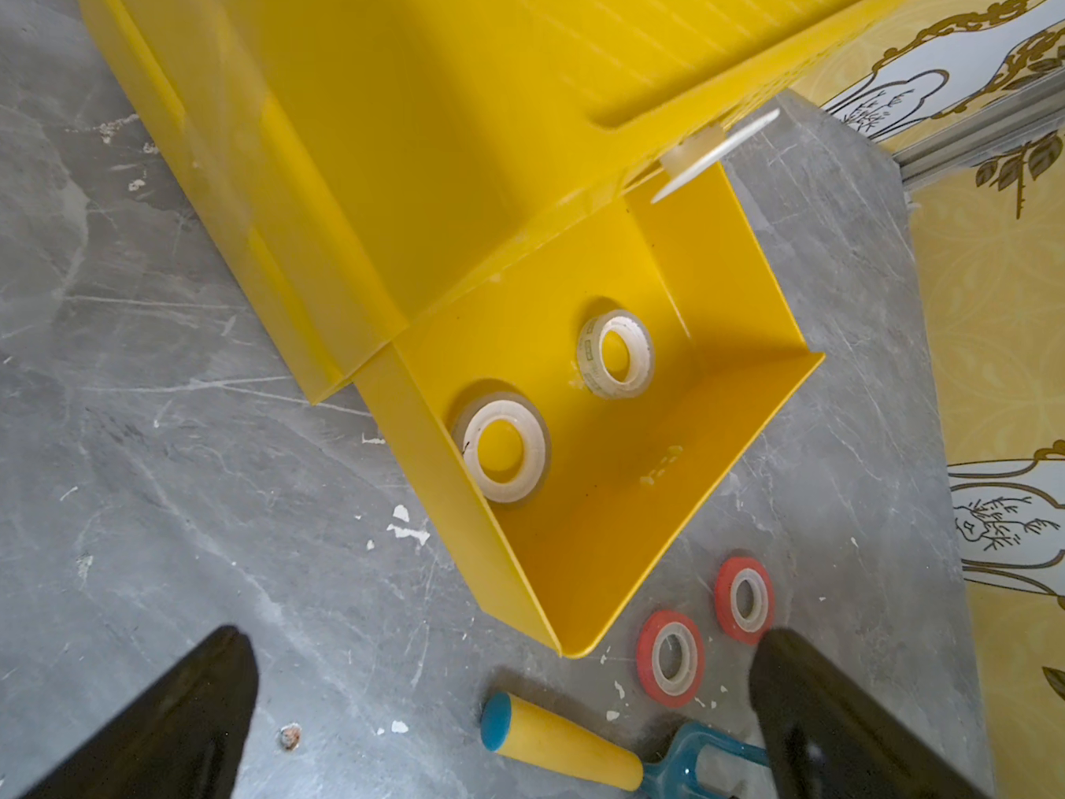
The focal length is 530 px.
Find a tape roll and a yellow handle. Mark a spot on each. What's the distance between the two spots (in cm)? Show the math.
Tape roll: pixel (615, 322), depth ≈ 26.7 cm
Yellow handle: pixel (530, 735), depth ≈ 26.9 cm
Offset across the image ≈ 20.2 cm
Depth offset = 26.9 - 26.7 = 0.2 cm
Total distance = sqrt(offset across the image^2 + depth offset^2) = sqrt(20.2^2 + 0.2^2) = 20.2 cm
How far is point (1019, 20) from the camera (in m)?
0.52
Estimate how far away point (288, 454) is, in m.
0.27
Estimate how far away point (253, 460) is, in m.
0.26
